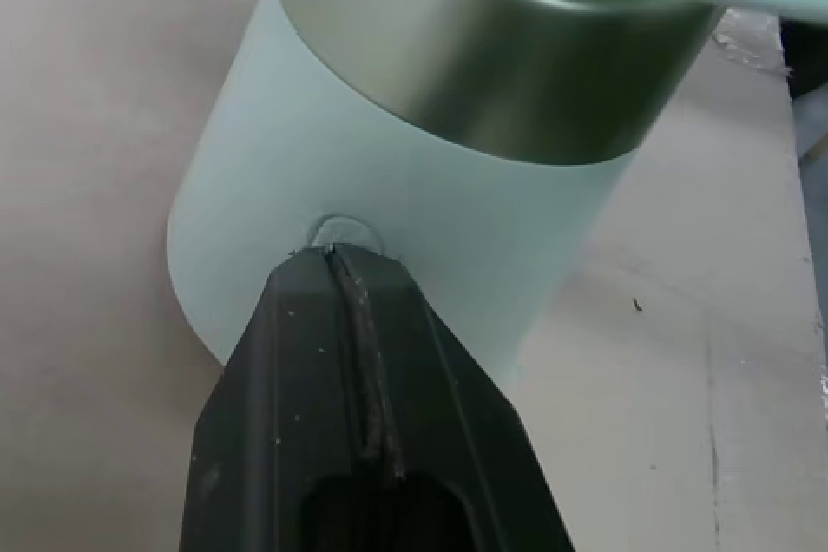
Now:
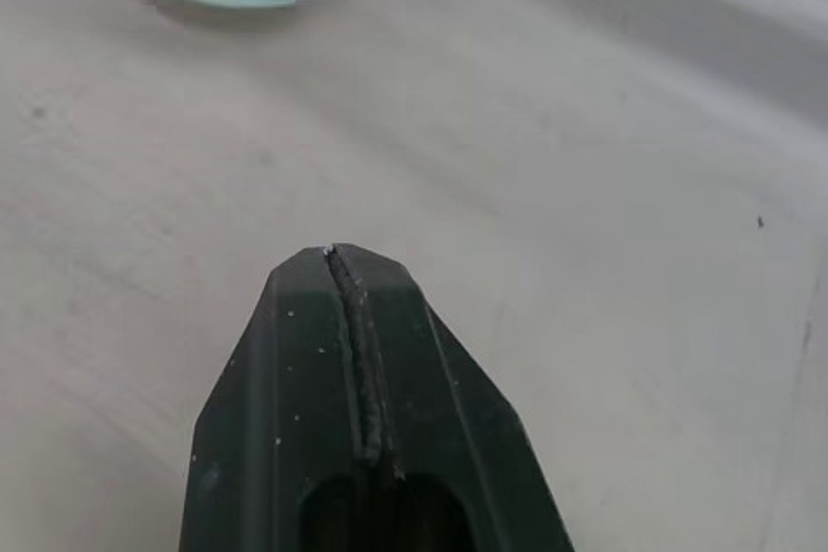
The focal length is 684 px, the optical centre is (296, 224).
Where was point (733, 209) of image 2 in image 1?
[603, 295]
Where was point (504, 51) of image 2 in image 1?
hidden
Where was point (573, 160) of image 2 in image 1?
hidden
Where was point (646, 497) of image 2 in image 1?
out of view
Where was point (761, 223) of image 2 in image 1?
[638, 306]
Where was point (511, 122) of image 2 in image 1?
hidden
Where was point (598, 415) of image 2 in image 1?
out of view
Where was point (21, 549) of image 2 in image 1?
out of view
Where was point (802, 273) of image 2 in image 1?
[692, 369]
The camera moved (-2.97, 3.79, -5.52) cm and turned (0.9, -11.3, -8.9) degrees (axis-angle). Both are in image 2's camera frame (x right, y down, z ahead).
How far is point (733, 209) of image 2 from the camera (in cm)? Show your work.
In image 1: (603, 295)
Lens distortion: small
Without the rotation = (603, 295) rotated by (-0.9, 11.3, 8.9) degrees = (766, 379)
Disparity in y = 379 − 209 = 170 px
Pixels from centre = 379 − 224 = 155 px
Depth = (focal length × move down − pixels from centre × move ahead) / disparity = (684 × 3.79 − 155 × (-5.52)) / 170 = (2592.36 − (-855.6)) / 170 = 3447.96 / 170 = 20.3 cm
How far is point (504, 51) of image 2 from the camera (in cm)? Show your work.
In image 1: hidden, so can't triangulate
Estimated depth ≈ 23.1 cm
